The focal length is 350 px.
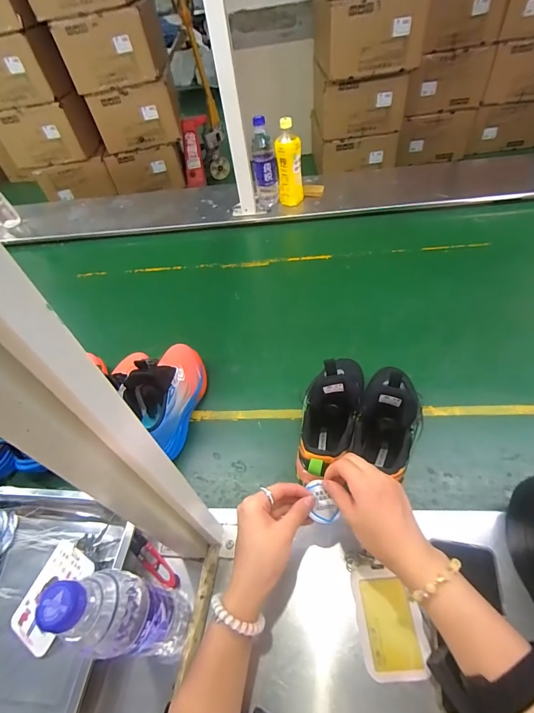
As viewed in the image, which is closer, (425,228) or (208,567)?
(208,567)

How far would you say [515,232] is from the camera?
890 mm

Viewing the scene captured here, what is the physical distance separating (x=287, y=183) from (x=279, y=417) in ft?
2.407

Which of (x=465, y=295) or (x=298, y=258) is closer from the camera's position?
(x=465, y=295)

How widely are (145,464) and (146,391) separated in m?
0.322

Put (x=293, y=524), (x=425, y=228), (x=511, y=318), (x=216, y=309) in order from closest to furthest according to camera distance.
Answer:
1. (x=293, y=524)
2. (x=511, y=318)
3. (x=216, y=309)
4. (x=425, y=228)

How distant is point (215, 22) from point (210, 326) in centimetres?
66.0

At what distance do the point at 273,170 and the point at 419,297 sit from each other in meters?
0.582

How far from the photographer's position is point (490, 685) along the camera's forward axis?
280 mm

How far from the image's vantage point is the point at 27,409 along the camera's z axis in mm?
184

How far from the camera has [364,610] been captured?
0.404m

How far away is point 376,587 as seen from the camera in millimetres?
413

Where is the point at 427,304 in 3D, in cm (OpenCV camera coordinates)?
(33.4, -10.9, 72.3)

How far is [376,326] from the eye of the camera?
71.4cm

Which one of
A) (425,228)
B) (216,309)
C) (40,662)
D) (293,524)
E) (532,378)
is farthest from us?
(425,228)

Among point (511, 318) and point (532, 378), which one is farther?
point (511, 318)

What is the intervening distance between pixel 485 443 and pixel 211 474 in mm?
436

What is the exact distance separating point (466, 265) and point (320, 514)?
2.276 ft

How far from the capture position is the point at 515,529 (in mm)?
424

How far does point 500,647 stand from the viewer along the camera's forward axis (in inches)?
11.29

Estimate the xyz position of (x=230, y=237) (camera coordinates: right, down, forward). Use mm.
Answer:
(-112, -361, 1057)

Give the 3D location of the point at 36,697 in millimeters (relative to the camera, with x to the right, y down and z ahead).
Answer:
(-260, 384, 393)

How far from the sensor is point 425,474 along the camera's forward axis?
0.526 metres
